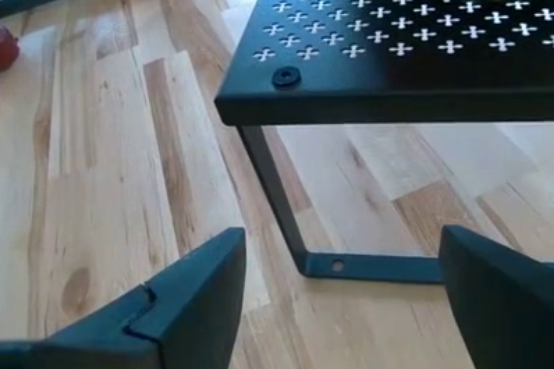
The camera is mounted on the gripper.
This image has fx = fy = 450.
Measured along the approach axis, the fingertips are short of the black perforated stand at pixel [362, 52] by 62 millimetres.
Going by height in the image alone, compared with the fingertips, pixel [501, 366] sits lower.
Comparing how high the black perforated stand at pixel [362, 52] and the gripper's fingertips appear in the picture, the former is higher.
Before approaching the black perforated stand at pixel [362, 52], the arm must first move 8 millimetres to the right and 37 millimetres up.
